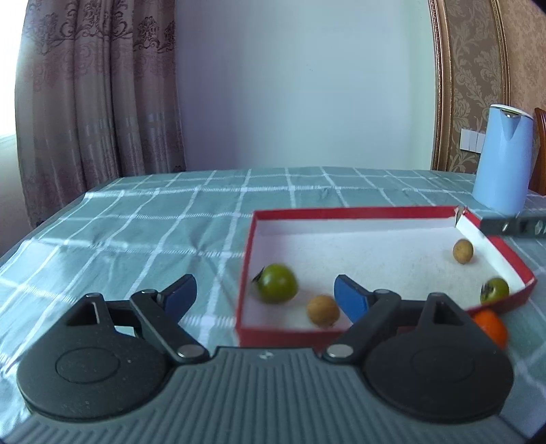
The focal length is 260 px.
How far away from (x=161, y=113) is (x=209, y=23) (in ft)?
1.743

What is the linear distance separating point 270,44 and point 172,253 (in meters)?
1.079

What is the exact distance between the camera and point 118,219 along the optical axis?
0.390 m

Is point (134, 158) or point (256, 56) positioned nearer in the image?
point (134, 158)

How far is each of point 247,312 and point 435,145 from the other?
1037 millimetres

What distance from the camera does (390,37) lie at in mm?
806

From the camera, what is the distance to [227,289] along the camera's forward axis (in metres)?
0.242

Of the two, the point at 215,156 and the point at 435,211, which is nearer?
the point at 435,211

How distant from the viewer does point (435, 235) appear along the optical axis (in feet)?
1.013

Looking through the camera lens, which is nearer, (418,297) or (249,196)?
(418,297)

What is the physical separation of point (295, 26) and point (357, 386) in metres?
1.245

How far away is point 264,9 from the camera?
0.898 m

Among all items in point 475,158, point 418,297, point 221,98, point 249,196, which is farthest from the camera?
point 221,98

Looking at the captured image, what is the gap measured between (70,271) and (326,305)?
310 millimetres

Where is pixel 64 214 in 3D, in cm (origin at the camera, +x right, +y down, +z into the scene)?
(-43.5, -0.4, 42.4)

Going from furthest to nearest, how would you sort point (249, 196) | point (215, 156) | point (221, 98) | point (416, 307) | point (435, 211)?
point (215, 156) → point (221, 98) → point (249, 196) → point (435, 211) → point (416, 307)

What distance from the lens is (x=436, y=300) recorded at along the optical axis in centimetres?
7.9

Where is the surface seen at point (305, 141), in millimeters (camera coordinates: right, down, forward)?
(185, -344, 1127)

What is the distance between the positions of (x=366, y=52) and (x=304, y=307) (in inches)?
43.59

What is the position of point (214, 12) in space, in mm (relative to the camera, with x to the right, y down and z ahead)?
(-255, -1016, 946)

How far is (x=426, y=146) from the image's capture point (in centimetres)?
95.2

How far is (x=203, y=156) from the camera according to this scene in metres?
1.296

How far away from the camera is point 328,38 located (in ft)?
2.937
